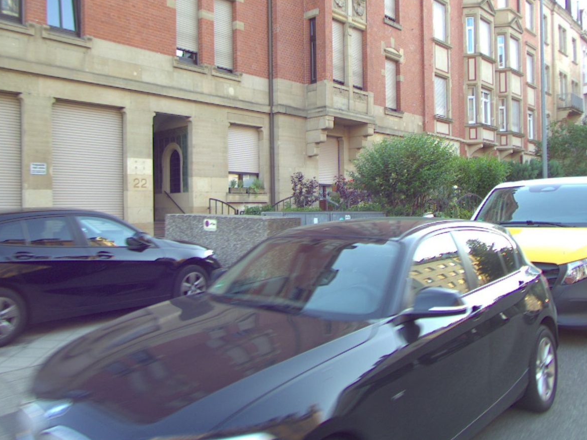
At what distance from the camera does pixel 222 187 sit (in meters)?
14.3

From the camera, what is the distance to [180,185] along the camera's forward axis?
564 inches

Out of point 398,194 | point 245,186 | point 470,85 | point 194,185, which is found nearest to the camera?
point 398,194

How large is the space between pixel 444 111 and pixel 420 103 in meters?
1.75

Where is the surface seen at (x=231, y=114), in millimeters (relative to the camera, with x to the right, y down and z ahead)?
(-1843, -3013, 14579)

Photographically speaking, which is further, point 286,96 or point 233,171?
point 286,96

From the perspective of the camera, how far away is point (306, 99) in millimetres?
16659

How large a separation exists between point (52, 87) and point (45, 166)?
1724mm

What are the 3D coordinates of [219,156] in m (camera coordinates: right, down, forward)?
(-2.13, -1.76, 14.23)

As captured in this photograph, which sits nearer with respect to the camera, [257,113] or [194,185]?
[194,185]

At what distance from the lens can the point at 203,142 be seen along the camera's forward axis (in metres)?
13.8

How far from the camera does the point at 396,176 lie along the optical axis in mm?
9630

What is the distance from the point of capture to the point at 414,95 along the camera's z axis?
74.9 ft

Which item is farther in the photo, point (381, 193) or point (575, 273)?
point (381, 193)

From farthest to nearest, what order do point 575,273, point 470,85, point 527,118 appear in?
1. point 527,118
2. point 470,85
3. point 575,273

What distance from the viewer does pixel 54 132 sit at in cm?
1071

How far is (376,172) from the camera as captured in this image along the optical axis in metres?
9.92

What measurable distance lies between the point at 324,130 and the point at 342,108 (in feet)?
3.32

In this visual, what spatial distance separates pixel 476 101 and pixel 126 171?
2082cm

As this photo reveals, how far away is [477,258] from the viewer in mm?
4217

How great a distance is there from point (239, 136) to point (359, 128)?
5.12 metres

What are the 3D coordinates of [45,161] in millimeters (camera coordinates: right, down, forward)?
(-5440, -1220, 10348)

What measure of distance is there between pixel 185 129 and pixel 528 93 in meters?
27.0
